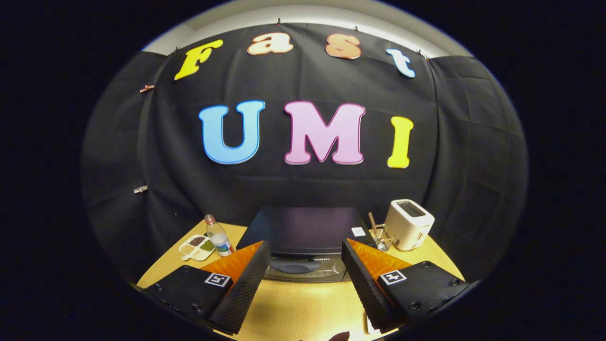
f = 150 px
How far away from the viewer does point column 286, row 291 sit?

Point column 286, row 291 lies at roughly 33.9 cm from the camera.

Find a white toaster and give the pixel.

column 408, row 229

